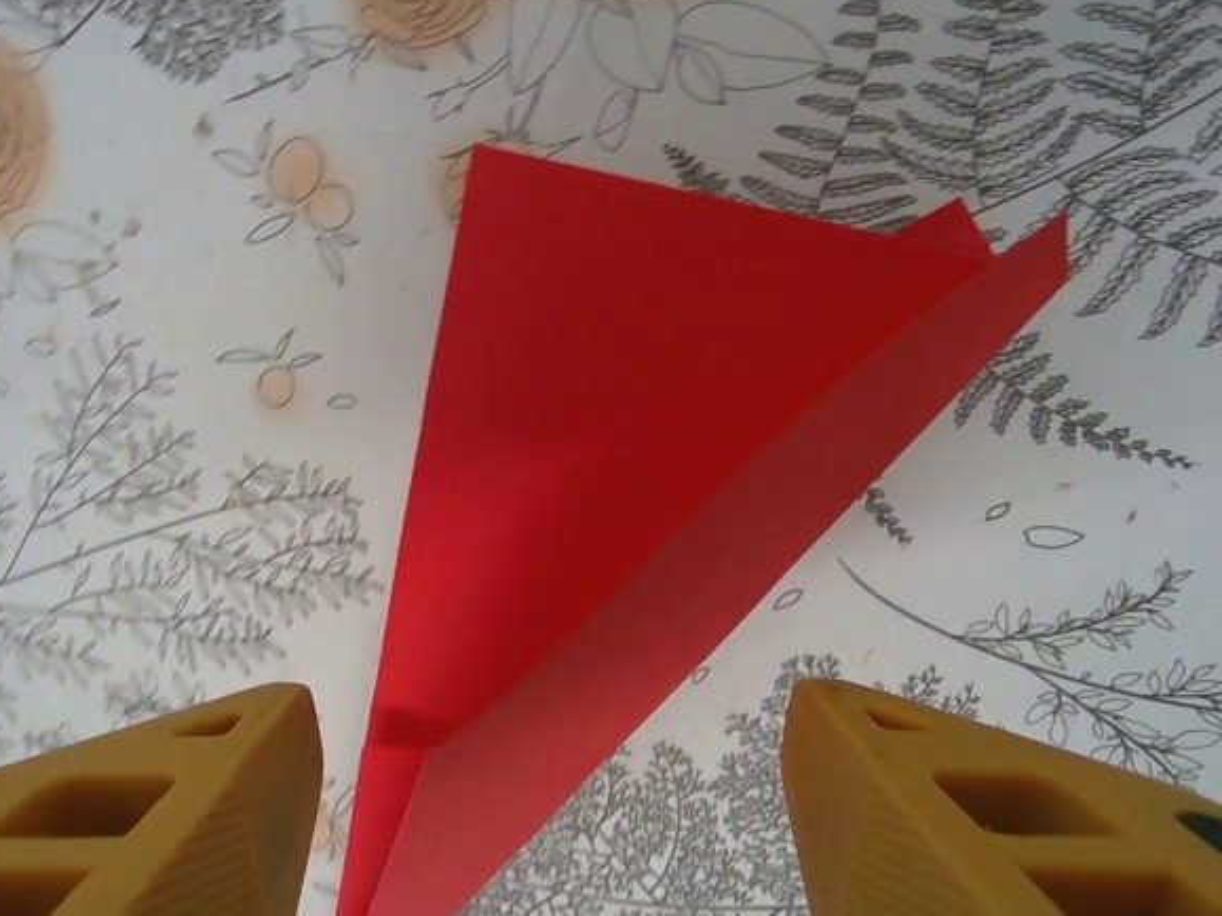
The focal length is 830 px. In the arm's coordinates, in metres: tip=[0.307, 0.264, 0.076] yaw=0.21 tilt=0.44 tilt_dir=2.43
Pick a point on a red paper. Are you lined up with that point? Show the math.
Red paper: pixel (676, 378)
Spot straight below the gripper: (641, 578)
Offset right in the image ≈ 0.006 m
Offset up in the image ≈ 0.036 m
Image right, in the arm's axes = (cos(yaw), sin(yaw)) = (cos(0.21), sin(0.21)) = (0.978, 0.208)
Image up, in the arm's axes = (-sin(yaw), cos(yaw)) = (-0.208, 0.978)
Move = offset right * image right + offset up * image up = 0.006 * (0.978, 0.208) + 0.036 * (-0.208, 0.978) = (-0.002, 0.036) m
Target = tip + move = (0.307, 0.264) + (-0.002, 0.036) = (0.305, 0.300) m
Distance to move = sqrt((-0.002)^2 + 0.036^2) = 0.036 m
Lined up (within 0.02 m)? 0.036 >= 0.02, so no
